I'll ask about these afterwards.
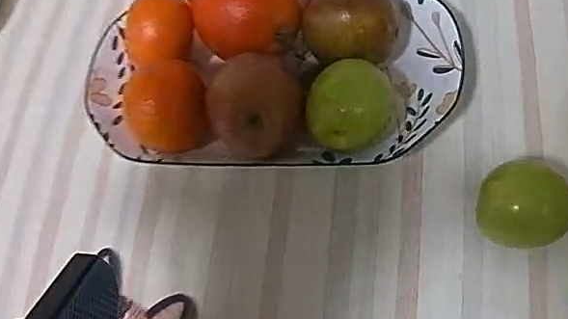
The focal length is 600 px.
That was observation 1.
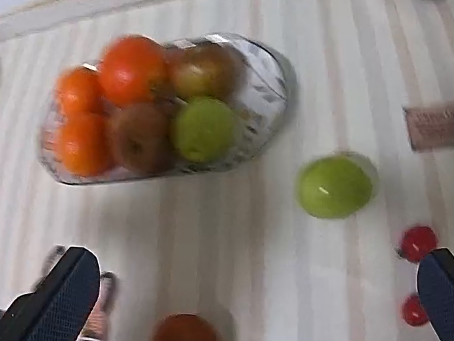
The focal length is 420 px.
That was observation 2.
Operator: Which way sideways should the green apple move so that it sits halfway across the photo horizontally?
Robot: left
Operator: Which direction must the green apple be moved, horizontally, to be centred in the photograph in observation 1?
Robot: left
